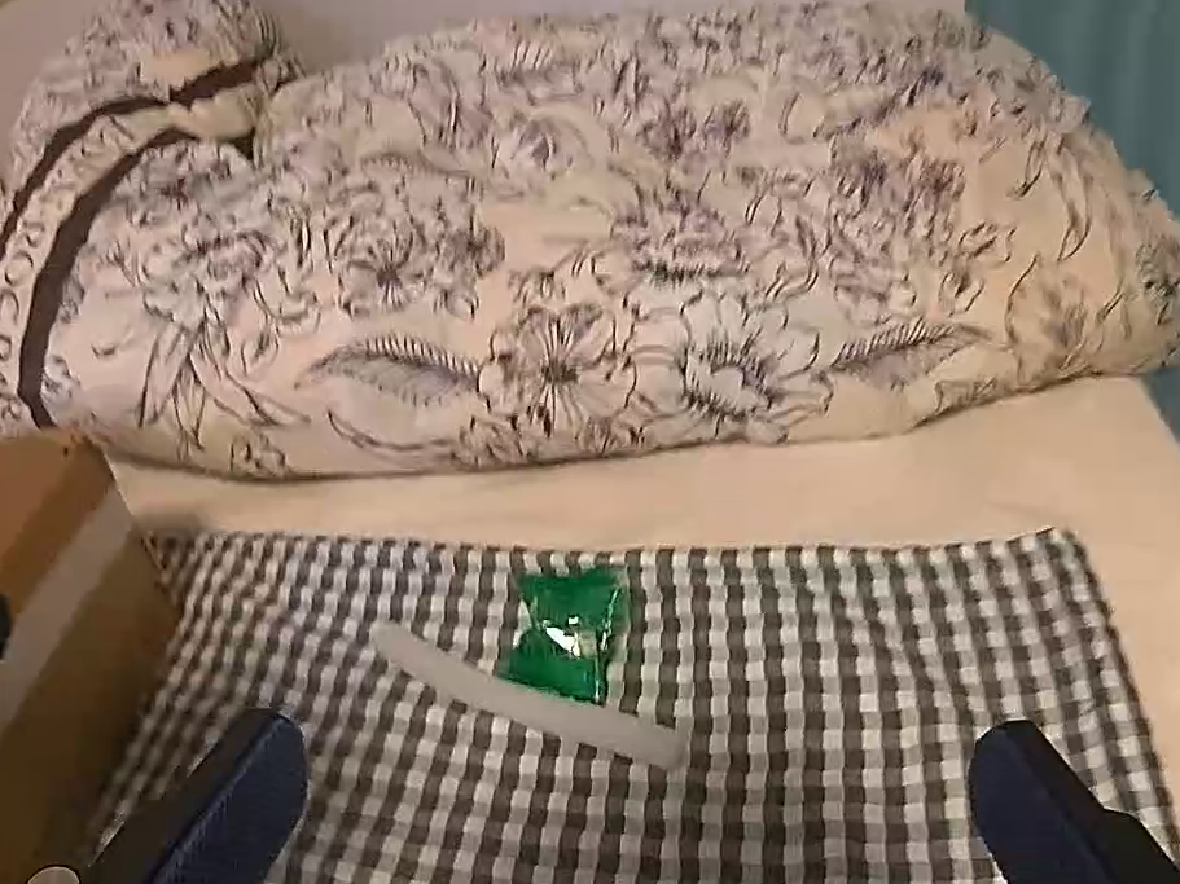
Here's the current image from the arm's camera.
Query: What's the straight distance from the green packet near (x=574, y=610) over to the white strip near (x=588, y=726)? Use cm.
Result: About 6.2 centimetres apart.
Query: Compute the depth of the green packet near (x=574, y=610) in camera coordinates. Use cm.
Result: The camera is 41.3 centimetres from the green packet near (x=574, y=610).
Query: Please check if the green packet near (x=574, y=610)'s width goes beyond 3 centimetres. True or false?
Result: True.
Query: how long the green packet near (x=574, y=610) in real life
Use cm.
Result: around 6.7 centimetres
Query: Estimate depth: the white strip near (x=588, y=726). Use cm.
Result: It's about 38.5 centimetres away.
